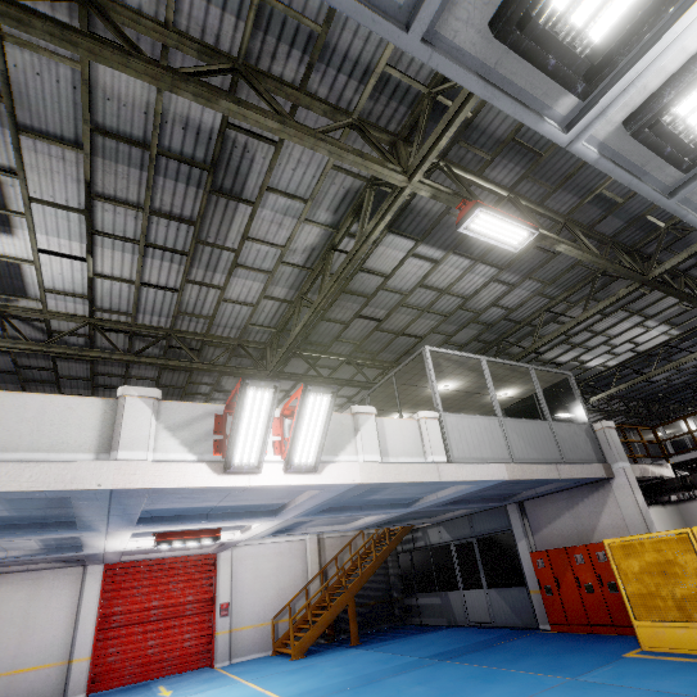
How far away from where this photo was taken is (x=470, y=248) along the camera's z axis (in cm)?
1031

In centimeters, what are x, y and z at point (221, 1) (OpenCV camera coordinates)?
(-165, -454, 569)

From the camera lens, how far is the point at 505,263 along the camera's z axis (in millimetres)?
10977

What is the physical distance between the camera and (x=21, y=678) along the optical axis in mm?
12536

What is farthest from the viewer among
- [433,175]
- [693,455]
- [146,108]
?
[693,455]

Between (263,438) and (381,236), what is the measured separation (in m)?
5.38

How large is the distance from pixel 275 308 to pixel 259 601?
12.2 meters

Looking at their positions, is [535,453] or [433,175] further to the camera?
[535,453]

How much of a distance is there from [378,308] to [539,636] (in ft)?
35.1

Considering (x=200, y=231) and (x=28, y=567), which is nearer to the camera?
(x=200, y=231)

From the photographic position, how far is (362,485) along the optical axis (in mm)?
7841

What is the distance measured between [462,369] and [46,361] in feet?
40.7

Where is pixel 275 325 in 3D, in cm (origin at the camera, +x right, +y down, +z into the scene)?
(-214, -66, 1241)

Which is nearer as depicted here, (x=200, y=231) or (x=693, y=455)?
(x=200, y=231)

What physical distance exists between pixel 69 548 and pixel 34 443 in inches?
291

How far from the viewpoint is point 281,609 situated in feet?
52.9

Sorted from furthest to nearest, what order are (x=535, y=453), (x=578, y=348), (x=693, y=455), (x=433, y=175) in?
(x=693, y=455), (x=578, y=348), (x=535, y=453), (x=433, y=175)

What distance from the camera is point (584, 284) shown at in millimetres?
11906

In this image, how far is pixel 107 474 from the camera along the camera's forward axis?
591 cm

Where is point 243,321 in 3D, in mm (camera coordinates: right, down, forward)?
(-2998, -749, 12070)

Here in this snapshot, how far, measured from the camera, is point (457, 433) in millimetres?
9400

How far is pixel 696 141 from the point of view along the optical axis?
2.27 metres

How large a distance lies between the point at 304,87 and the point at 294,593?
1773cm
